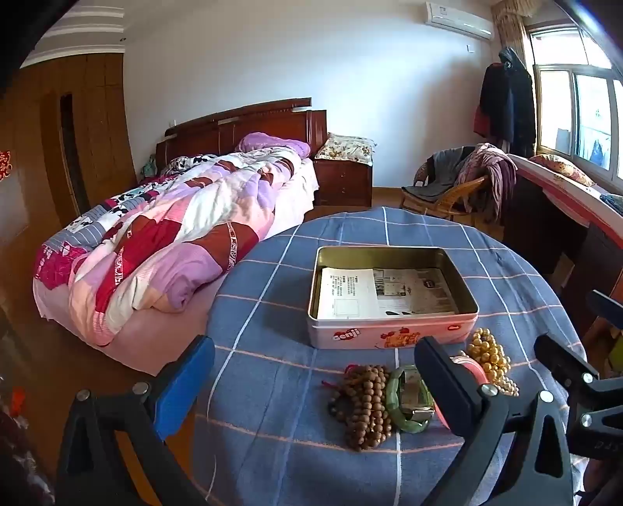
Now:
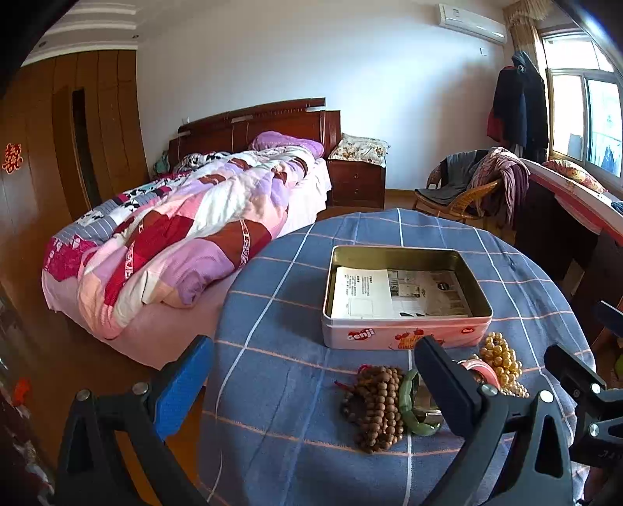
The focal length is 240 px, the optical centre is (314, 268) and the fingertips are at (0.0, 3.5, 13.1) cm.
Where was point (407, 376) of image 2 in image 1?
[393, 374]
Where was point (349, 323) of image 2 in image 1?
[334, 323]
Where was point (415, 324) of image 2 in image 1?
[401, 322]
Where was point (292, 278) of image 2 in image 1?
[278, 280]
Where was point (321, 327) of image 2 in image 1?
[307, 328]
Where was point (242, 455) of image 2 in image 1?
[234, 457]
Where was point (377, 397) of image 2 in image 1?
[363, 396]
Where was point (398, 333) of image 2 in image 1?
[384, 332]
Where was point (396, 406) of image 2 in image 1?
[383, 404]
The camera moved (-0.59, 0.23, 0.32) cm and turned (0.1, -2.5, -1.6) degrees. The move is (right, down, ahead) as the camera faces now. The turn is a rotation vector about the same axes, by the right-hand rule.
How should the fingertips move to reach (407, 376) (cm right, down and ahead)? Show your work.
Same point in image 1: (393, 374)
Lens distortion: too large to triangulate
Depth by eye ≈ 19.4 cm
Right of the camera ≈ 8.6 cm
Down from the camera ≈ 10.0 cm
From the fingertips = (right, down, depth) - fingertips = (8.6, 10.0, 19.4) - (0.0, 3.5, 13.1) = (8.6, 6.5, 6.3) cm
Between the fingers? no
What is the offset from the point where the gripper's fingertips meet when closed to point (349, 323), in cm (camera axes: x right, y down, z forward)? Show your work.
Same point in image 1: (334, 323)
Lens distortion: small
With the camera's turn undone = (334, 323) rotated by (-0.1, 2.5, 1.6) degrees = (343, 324)
Parallax in x = 343 - 349 = -6 px, too small to triangulate
Depth by eye ≈ 23.2 cm
Right of the camera = (x - centre x) · depth / focal length = (349 - 314) · 23.2 / 240 = 3.4 cm
Down from the camera = (y - centre y) · depth / focal length = (323 - 268) · 23.2 / 240 = 5.3 cm
From the fingertips = (right, down, depth) - fingertips = (3.4, 5.3, 23.2) - (0.0, 3.5, 13.1) = (3.4, 1.8, 10.1) cm
Between the fingers? no
